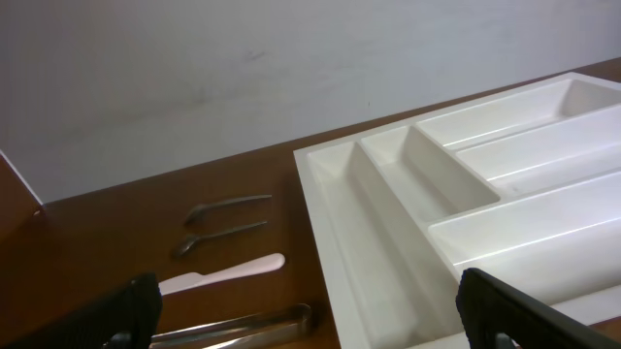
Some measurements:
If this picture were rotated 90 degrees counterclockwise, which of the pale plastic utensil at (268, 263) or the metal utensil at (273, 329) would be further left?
The pale plastic utensil.
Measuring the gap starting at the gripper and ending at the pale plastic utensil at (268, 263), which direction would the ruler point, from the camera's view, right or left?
Left.
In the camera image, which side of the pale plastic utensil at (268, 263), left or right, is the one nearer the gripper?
Right.
